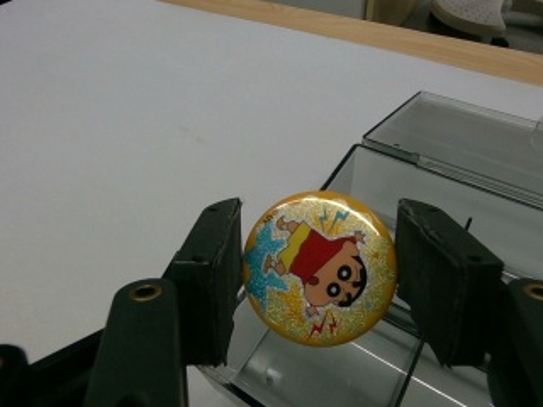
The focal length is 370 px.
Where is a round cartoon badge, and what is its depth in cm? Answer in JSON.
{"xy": [319, 260], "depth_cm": 8.5}
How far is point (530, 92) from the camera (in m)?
0.277
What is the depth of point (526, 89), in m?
0.280
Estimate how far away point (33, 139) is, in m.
0.270
